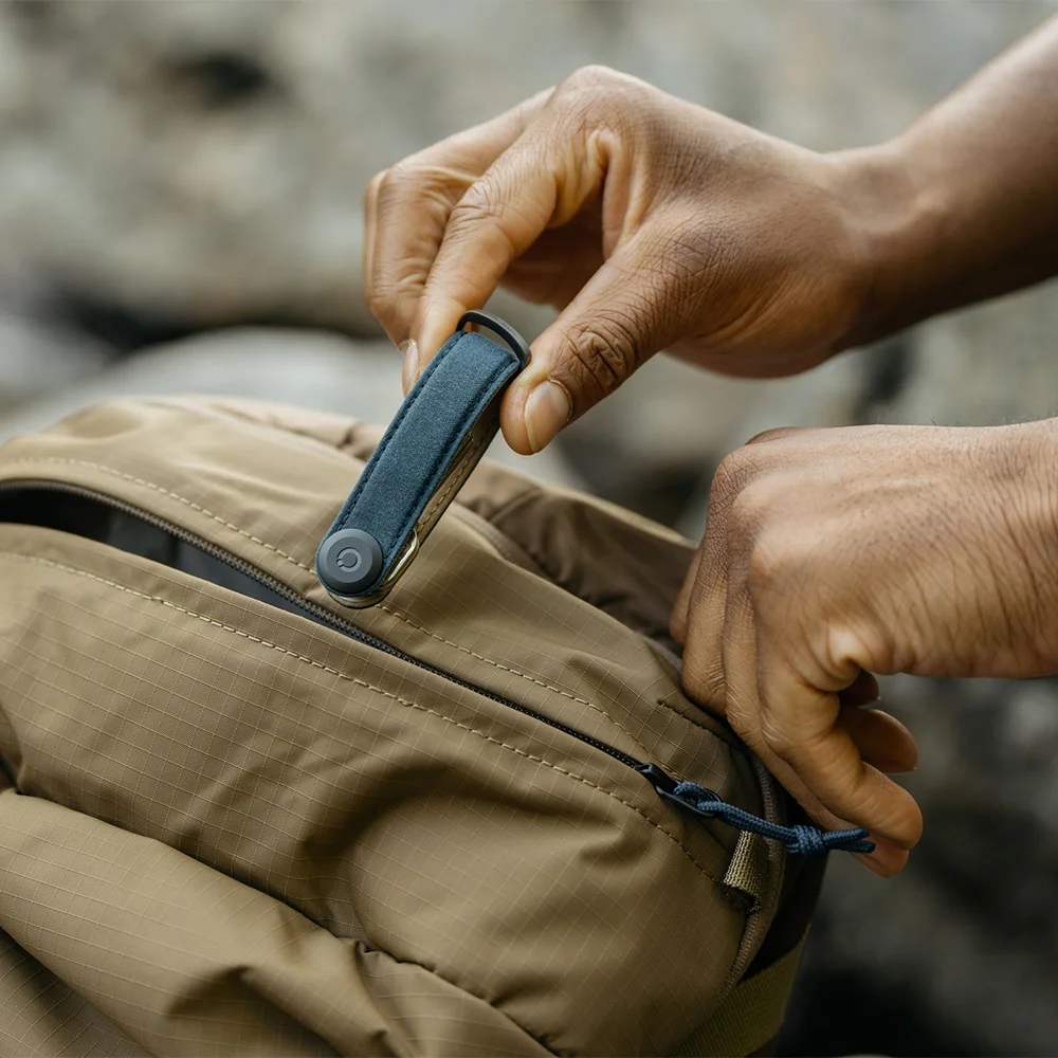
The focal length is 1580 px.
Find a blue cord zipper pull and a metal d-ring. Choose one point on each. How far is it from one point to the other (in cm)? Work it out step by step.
Blue cord zipper pull: pixel (750, 821), depth ≈ 43.9 cm
Metal d-ring: pixel (500, 331), depth ≈ 45.9 cm
Difference across the image ≈ 15.5 cm
Depth difference = 45.9 − 43.9 = 2.0 cm
Total distance = √(difference across the image² + depth difference²) = √(15.5² + 2.0²) = 15.6 cm
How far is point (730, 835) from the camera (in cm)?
45.2
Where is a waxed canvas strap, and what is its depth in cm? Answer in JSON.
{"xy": [418, 466], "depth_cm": 43.2}
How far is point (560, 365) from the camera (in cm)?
47.3
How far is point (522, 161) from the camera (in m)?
0.528
